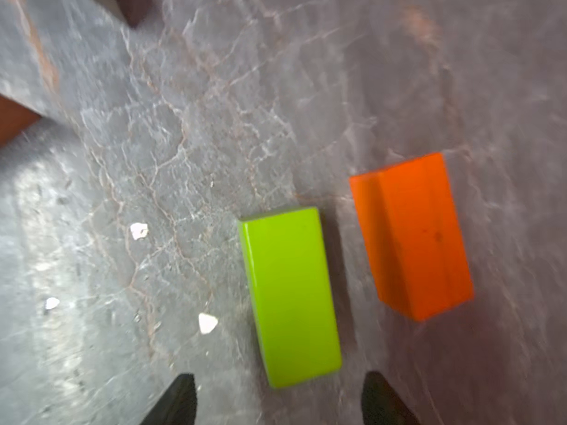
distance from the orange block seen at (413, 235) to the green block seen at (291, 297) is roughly 54 mm
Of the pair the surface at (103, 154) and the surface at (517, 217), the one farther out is the surface at (517, 217).
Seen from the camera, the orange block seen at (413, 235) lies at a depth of 126 mm.
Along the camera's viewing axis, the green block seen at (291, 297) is 118 mm out.
